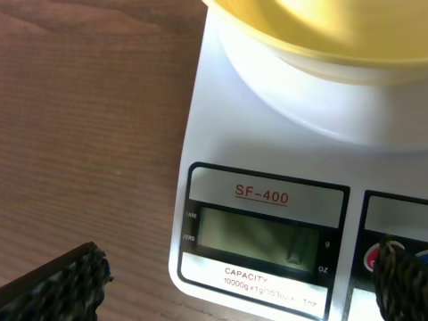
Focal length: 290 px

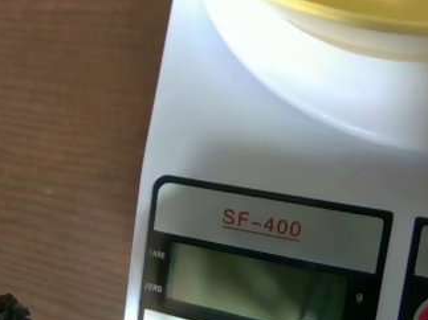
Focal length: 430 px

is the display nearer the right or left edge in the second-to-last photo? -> right
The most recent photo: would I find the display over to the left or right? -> right
